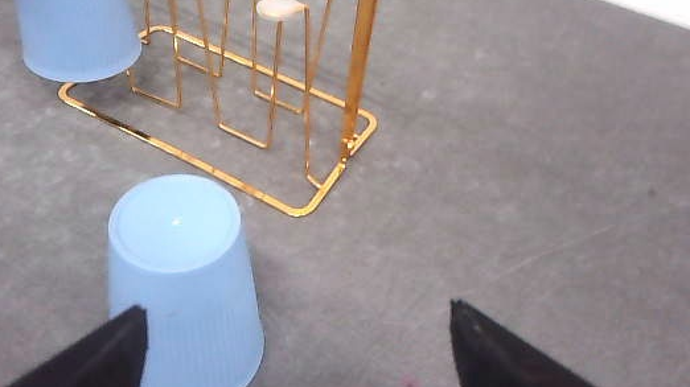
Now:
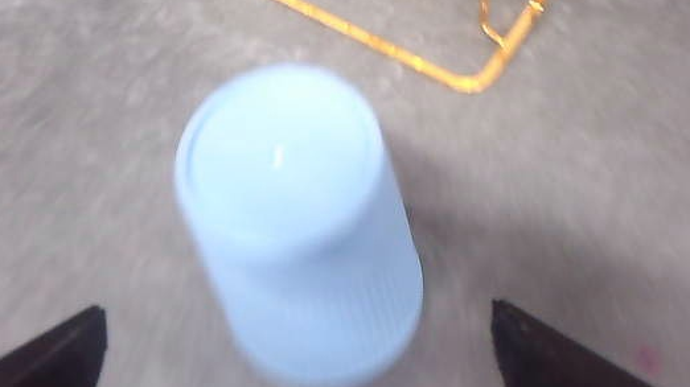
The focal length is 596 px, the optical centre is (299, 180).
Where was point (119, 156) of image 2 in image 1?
[25, 254]
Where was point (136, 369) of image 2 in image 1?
out of view
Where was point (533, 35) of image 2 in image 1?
[339, 183]
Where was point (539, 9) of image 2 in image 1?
[344, 168]
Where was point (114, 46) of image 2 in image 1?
[25, 173]
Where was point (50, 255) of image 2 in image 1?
out of view
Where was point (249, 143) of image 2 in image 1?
[159, 212]
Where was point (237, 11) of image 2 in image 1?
[130, 154]
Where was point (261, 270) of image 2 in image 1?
[162, 290]
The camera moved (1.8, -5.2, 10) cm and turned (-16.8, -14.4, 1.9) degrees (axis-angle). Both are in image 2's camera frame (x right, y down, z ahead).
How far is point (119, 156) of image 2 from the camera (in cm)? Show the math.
In image 1: (25, 254)
Lens distortion: small
Without the rotation = (25, 254) rotated by (16.8, 14.4, -1.9) degrees = (190, 84)
Shift in y = 84 - 156 = -72 px
Pixels from centre = 84 - 180 = -96 px
Depth = (focal length · move down - pixels from centre · move ahead) / shift = (596 · (-5.2) - (-96) · 10) / (-72) = (-3099.2 - (-960)) / (-72) = -2139.2 / (-72) = 29.7 cm
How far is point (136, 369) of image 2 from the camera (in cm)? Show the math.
In image 1: out of view, so can't triangulate
Depth by eye ≈ 24.6 cm
